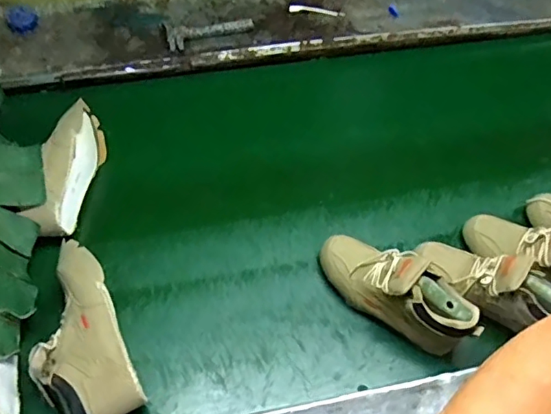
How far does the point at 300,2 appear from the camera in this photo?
1320 mm

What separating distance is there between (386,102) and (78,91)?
0.692 meters

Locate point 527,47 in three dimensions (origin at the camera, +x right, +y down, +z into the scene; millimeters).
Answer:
(650, -409, 1356)

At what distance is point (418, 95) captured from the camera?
3.916ft

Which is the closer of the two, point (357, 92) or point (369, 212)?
point (369, 212)

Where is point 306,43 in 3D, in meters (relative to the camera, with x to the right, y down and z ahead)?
(0.072, -0.374, 1.208)

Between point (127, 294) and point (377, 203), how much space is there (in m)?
0.502

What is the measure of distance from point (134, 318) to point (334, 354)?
1.120 ft

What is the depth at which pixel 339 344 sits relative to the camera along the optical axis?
0.893 meters

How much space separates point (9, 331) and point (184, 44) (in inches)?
27.99

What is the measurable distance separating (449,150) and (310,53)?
0.398 m

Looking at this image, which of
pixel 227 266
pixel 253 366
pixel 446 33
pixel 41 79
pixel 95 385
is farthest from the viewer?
pixel 446 33

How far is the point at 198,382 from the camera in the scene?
840 millimetres

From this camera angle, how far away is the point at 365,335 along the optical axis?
2.963ft

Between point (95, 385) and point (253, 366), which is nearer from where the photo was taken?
point (95, 385)

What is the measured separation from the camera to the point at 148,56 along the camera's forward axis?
1.163m

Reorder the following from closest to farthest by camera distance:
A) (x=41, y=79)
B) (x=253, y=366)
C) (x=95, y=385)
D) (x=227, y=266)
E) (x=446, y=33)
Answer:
(x=95, y=385) < (x=253, y=366) < (x=227, y=266) < (x=41, y=79) < (x=446, y=33)

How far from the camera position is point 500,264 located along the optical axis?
86.9cm

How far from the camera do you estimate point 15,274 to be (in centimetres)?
85.5

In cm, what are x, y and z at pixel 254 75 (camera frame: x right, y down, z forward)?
(-4.9, -30.8, 123.5)

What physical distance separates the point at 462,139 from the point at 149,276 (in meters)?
0.765

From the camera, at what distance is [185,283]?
928 mm

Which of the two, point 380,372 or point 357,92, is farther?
point 357,92
